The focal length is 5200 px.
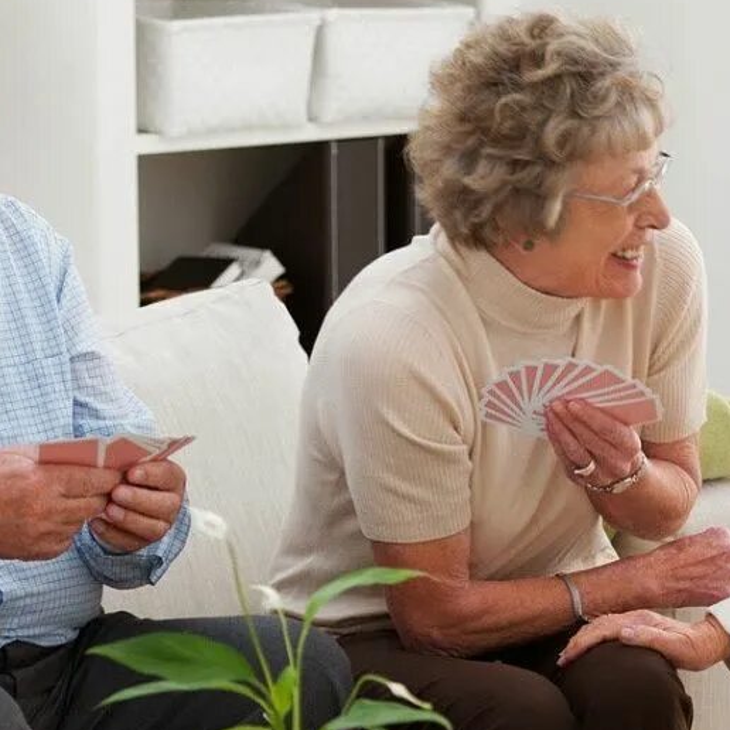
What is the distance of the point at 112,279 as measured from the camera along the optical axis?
8595 mm

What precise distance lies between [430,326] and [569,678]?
16.1 inches

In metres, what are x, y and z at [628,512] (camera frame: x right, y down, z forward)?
(0.30, 0.17, 5.88)

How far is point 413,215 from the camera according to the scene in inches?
369

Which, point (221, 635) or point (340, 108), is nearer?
point (221, 635)

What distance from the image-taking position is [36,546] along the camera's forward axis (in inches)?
204

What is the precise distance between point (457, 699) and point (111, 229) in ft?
10.5

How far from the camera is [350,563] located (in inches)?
229

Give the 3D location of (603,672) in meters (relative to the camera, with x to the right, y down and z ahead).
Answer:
(0.25, 0.33, 5.49)

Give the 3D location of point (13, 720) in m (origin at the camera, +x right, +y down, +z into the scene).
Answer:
(-0.34, 0.35, 5.06)

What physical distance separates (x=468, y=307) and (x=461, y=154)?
0.17 metres

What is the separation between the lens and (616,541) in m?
6.42

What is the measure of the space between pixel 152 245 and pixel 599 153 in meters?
3.92

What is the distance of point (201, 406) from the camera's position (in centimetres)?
625

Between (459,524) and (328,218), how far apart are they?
11.9 feet

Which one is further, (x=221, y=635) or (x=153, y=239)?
(x=153, y=239)

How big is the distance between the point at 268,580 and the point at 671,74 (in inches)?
138

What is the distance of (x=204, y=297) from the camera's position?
252 inches

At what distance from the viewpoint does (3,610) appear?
544 centimetres

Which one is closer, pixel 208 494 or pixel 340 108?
pixel 208 494

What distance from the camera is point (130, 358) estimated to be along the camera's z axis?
625cm
